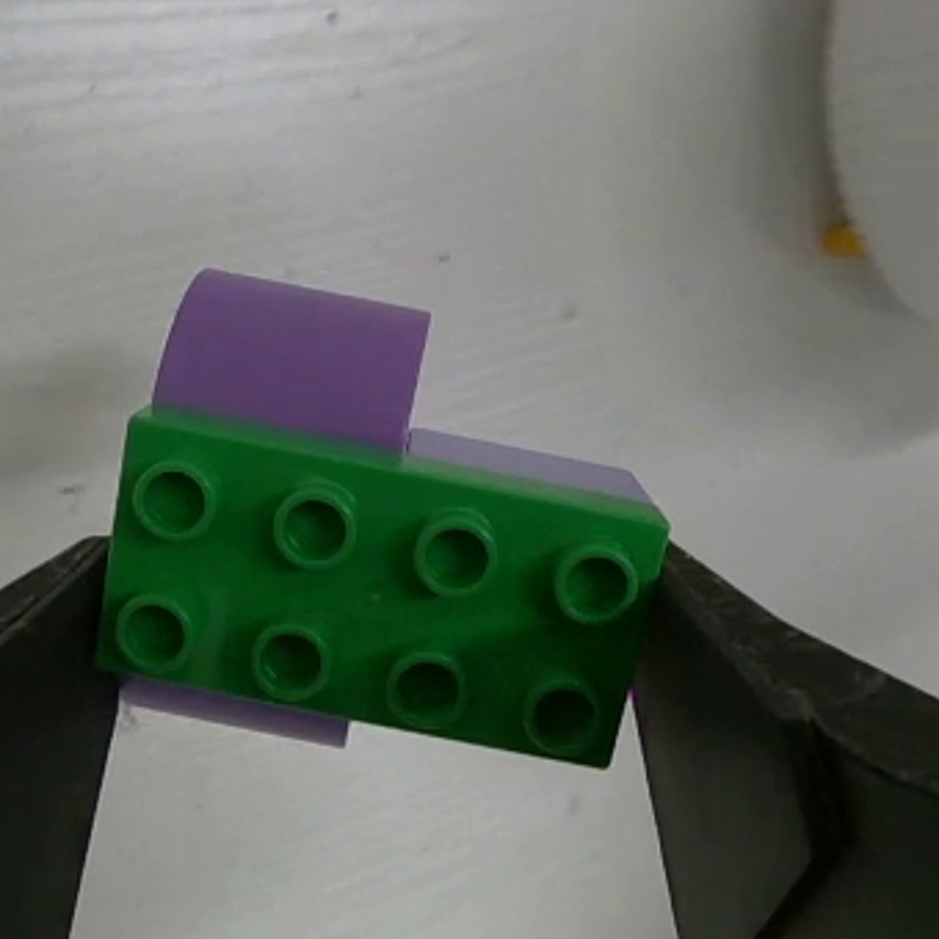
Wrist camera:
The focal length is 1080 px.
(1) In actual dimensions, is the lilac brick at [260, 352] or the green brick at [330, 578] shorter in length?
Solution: the lilac brick
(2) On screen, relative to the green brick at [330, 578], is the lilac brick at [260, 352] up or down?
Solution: up
